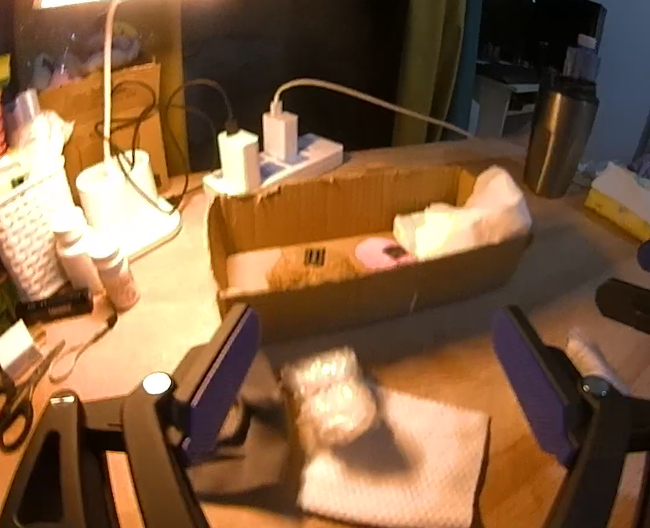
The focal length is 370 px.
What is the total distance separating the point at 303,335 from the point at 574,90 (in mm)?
422

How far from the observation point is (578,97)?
33.3 centimetres

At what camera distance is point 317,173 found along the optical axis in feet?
1.545

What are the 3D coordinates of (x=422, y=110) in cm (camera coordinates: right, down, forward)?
(27.1, -43.3, 94.1)

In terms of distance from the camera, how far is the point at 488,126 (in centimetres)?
114.1

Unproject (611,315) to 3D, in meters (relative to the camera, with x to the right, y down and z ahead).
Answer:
(0.126, 0.028, 0.125)

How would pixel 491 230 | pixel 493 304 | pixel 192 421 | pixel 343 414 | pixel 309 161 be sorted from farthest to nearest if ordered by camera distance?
pixel 309 161
pixel 493 304
pixel 491 230
pixel 343 414
pixel 192 421

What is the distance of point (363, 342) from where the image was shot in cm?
28.1

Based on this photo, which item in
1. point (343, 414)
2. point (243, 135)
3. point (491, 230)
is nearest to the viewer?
point (343, 414)

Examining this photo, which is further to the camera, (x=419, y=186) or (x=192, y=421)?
(x=419, y=186)

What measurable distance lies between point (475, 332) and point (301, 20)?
83.0 cm

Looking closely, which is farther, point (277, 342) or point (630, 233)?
point (630, 233)

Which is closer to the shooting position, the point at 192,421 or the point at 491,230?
the point at 192,421

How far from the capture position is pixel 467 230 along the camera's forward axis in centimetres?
26.9

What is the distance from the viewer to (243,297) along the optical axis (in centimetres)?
22.5

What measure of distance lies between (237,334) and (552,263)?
1.183 ft

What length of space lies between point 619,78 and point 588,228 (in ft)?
5.886

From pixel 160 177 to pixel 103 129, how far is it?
0.346ft

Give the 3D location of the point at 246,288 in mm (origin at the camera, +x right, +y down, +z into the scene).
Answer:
(-69, 23, 315)

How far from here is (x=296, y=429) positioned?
0.226 m

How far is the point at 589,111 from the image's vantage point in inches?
13.35

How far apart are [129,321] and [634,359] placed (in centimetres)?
45.4

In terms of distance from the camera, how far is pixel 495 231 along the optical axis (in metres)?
0.258
